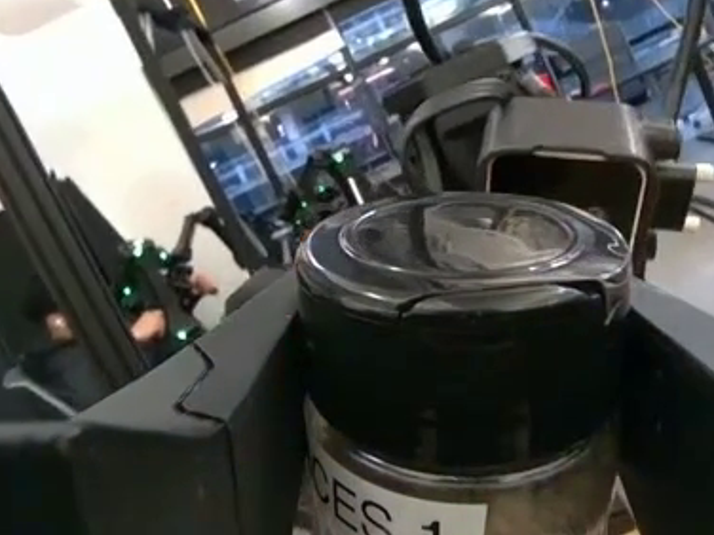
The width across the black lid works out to 3.9 cm.
